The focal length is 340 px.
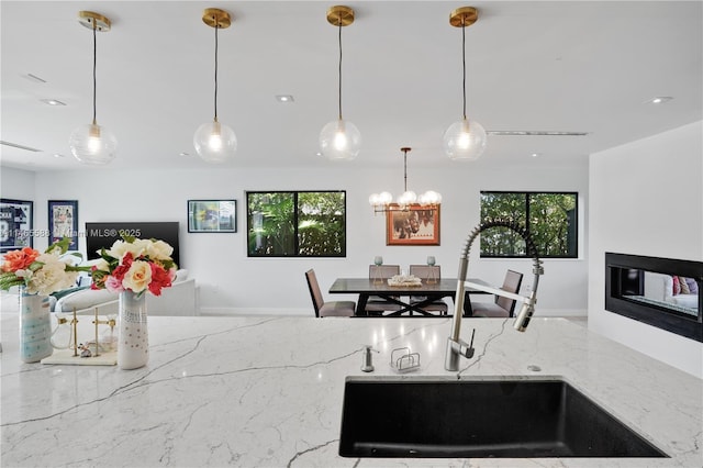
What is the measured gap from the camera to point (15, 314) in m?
1.90

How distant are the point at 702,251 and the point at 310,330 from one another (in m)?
3.74

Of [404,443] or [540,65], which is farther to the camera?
[540,65]

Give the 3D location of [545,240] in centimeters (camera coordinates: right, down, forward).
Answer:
(332, 10, 580)

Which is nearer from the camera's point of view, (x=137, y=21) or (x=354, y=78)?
(x=137, y=21)

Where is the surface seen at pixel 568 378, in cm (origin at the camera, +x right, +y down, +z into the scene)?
(73, 49, 114)

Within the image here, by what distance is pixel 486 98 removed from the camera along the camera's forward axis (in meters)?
2.65

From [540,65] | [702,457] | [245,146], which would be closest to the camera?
[702,457]

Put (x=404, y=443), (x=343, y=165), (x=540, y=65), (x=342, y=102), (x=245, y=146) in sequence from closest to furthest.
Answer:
(x=404, y=443)
(x=540, y=65)
(x=342, y=102)
(x=245, y=146)
(x=343, y=165)

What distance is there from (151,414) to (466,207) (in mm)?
5440

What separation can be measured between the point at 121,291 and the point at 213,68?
1.64 metres

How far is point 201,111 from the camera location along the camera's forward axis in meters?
2.97

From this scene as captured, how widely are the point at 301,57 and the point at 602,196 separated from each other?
4.20 meters

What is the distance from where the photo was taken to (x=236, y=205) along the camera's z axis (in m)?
5.83

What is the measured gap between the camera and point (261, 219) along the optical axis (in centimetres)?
594

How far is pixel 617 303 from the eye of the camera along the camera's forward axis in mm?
4102

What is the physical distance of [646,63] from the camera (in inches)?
82.6

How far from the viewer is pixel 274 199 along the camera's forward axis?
591 centimetres

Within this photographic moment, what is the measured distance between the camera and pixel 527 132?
3.56 meters

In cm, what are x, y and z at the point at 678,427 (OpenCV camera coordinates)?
(83, 49, 86)

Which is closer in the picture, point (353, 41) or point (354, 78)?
point (353, 41)

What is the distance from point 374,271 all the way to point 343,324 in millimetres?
3135

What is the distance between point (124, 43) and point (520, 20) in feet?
6.89
